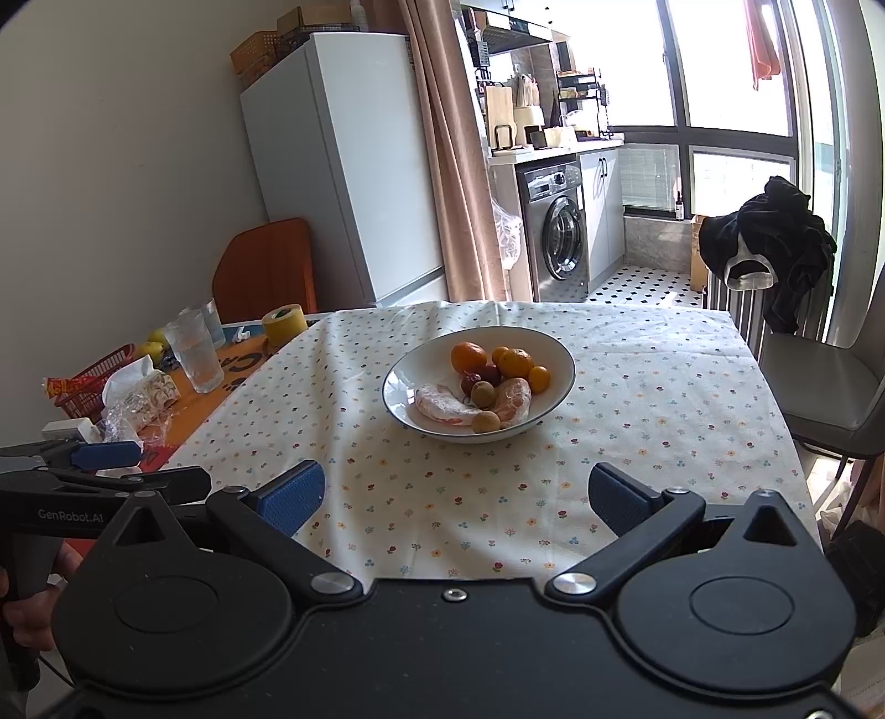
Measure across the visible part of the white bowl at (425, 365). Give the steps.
True size ≈ 20.2 cm
Edge pixels: (385, 404), (574, 366)
Size in pixels = √((574 - 385)² + (404 - 366)²) = 193 px
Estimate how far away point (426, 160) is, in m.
1.26
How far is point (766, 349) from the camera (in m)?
1.02
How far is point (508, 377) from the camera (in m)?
0.46
